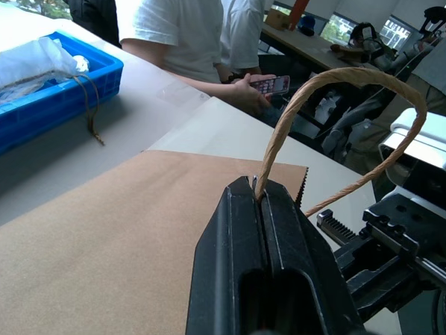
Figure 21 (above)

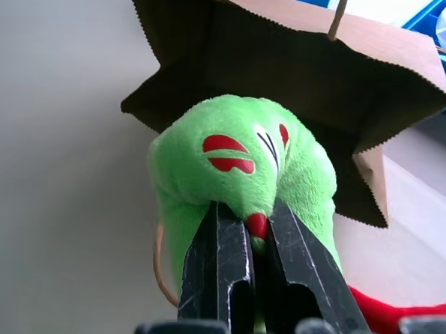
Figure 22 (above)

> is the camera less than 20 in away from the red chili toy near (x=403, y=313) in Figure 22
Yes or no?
Yes
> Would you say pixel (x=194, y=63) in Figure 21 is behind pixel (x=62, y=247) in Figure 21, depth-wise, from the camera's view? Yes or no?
Yes
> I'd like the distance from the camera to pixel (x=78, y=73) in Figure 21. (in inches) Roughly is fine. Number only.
16
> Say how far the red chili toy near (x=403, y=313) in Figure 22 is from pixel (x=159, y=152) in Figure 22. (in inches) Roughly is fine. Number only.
8
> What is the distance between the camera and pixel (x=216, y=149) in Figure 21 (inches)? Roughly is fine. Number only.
20
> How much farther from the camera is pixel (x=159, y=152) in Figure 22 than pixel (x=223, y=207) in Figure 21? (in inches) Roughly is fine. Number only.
1
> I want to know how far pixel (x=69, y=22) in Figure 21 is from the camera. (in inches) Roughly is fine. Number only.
27
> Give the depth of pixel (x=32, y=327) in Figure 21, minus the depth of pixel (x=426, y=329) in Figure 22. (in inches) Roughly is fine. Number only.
2
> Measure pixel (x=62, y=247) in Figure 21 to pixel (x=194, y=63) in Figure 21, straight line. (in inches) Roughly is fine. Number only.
33
